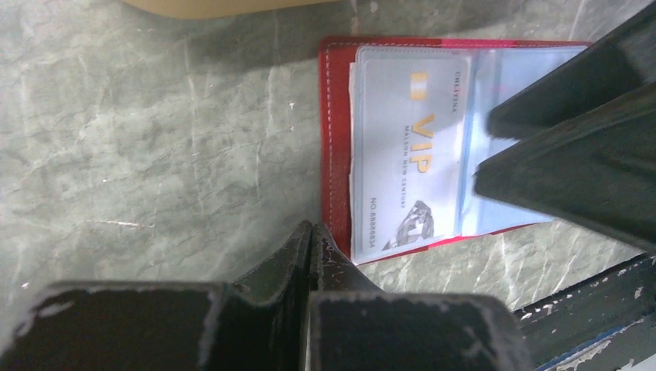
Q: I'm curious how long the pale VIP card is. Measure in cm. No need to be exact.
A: roughly 9 centimeters
